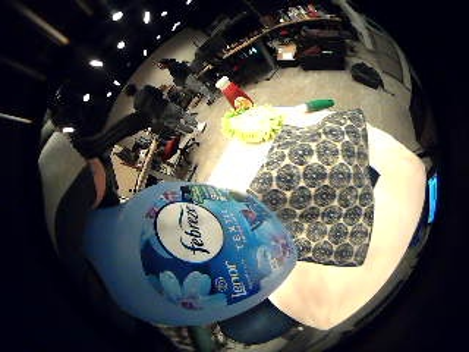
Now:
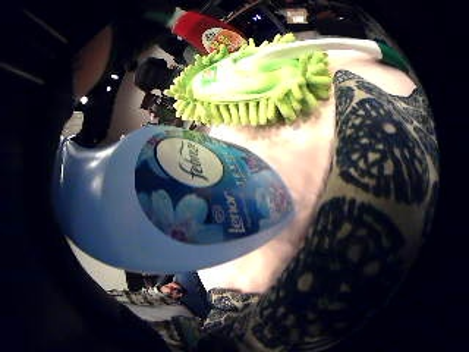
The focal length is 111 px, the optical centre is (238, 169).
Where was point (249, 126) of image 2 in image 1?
[251, 144]
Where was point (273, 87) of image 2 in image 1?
[260, 131]
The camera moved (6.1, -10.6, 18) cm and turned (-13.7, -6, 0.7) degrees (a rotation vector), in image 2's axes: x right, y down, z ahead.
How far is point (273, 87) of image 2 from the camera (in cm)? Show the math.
In image 1: (260, 131)
Lens distortion: too large to triangulate
Estimated depth ~ 7.2 cm
